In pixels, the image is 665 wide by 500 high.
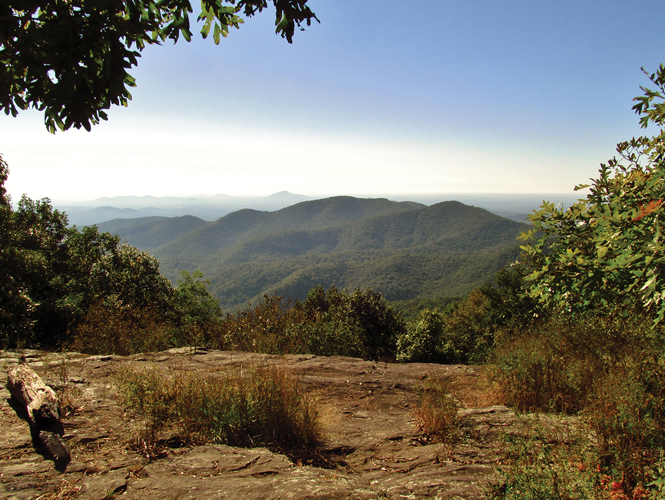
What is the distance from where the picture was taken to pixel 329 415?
4082 millimetres

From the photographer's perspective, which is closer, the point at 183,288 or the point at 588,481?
the point at 588,481

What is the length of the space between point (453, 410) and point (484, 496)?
1288 mm

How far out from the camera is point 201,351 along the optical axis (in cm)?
686

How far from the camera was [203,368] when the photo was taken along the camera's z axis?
543cm

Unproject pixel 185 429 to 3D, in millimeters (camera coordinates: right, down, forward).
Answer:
(-1414, 1731, 3020)

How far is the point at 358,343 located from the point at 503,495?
28.6 feet

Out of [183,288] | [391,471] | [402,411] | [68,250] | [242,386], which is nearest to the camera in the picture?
[391,471]

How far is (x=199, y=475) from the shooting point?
2457 mm

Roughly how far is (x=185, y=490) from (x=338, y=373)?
395 centimetres

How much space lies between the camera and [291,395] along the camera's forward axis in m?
3.51

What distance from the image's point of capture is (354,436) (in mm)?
3576

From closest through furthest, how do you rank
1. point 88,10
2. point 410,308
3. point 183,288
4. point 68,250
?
point 88,10
point 68,250
point 183,288
point 410,308

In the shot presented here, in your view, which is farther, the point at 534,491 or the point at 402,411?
the point at 402,411

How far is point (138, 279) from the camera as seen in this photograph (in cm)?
1855

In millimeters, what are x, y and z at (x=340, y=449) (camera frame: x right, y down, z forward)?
(78, 2072, 3252)

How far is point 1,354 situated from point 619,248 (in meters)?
8.79

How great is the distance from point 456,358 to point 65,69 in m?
16.8

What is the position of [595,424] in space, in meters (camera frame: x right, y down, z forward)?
(2.57, 1.71, 3.06)

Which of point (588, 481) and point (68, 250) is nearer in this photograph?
point (588, 481)

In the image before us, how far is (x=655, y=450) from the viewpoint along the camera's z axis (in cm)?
259

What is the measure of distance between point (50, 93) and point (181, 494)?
2.88 meters

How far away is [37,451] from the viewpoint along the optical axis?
2500 millimetres
